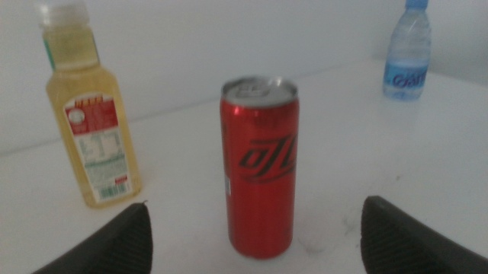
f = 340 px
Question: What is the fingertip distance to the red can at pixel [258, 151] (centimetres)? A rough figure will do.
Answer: I'd put it at 11 cm.

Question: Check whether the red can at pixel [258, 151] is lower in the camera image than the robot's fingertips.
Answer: No.

